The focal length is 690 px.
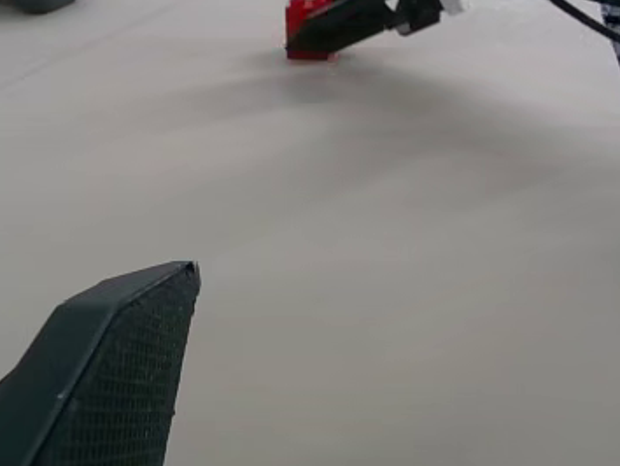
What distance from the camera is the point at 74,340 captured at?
0.073 m

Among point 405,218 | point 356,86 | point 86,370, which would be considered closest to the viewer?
point 86,370

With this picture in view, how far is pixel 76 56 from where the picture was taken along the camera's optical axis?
1.710 ft

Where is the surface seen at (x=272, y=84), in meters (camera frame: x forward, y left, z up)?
(0.453, 0.023, 0.095)

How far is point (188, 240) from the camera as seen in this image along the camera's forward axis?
289 mm

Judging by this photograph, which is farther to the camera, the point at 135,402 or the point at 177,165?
the point at 177,165

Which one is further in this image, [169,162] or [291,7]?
[291,7]

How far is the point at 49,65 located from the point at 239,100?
0.160 m

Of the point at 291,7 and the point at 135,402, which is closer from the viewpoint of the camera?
the point at 135,402

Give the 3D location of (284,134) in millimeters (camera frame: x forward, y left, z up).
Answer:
(384, 13, 54)

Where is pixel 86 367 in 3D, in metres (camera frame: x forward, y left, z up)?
(0.069, 0.022, -0.013)

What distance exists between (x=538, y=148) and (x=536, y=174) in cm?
3.2

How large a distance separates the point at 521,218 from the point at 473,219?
0.84 inches

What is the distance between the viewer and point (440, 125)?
38.9cm

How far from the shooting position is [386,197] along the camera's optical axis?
0.319 m

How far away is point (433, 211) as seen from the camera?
1.008 feet

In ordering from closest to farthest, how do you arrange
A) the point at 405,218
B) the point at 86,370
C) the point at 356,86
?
the point at 86,370
the point at 405,218
the point at 356,86

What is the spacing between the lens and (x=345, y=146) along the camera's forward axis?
14.51 inches

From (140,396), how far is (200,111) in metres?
0.352

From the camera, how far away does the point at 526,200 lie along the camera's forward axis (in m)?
0.315

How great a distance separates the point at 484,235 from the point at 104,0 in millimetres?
528

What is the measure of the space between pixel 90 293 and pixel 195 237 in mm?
207

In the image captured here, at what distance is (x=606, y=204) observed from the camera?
1.019 ft
